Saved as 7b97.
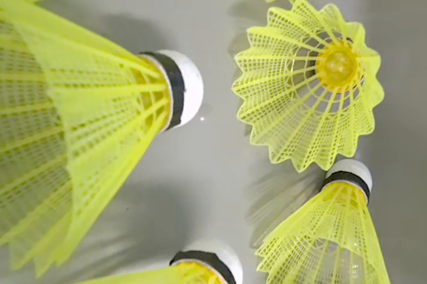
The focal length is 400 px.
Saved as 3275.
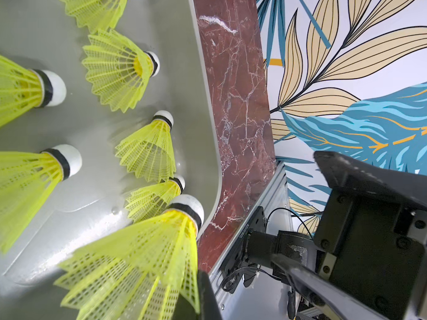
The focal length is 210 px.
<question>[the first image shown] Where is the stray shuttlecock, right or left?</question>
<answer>right</answer>
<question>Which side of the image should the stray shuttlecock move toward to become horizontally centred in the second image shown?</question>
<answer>right</answer>
